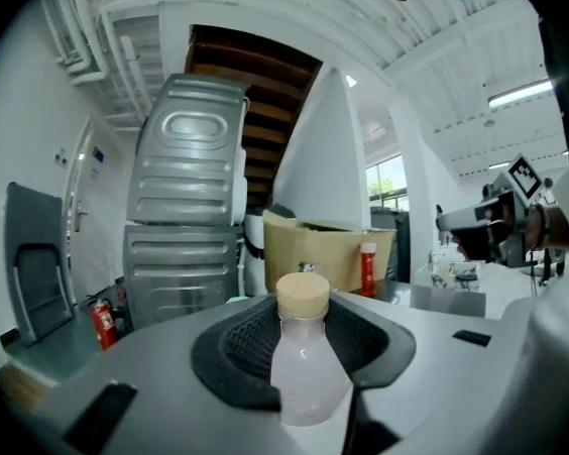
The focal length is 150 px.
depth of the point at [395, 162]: 303.6 cm
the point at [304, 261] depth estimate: 55.5 cm
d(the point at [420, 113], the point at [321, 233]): 274.7 cm
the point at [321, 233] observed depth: 54.0 cm
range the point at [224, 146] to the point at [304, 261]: 64.7 cm
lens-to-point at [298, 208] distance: 180.5 cm
